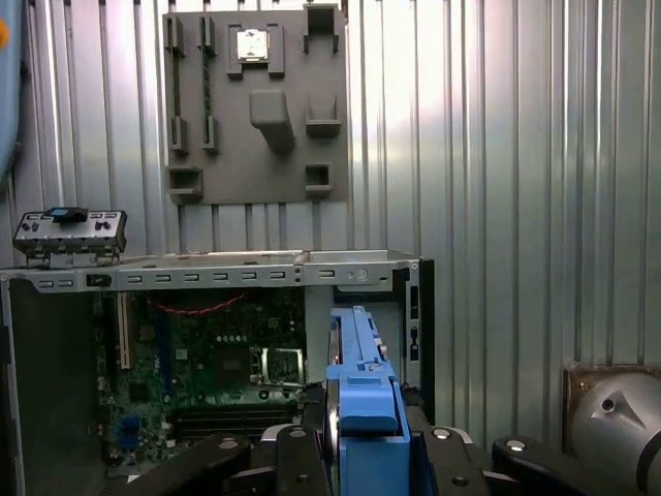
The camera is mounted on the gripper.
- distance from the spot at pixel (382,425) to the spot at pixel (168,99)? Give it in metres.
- 0.452 m
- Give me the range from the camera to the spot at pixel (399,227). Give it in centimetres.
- 48.5 cm
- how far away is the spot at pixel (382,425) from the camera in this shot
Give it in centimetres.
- 11.0 cm
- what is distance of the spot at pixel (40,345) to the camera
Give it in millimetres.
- 361 mm
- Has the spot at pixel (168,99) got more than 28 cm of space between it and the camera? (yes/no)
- yes
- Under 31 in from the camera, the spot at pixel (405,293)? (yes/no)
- yes
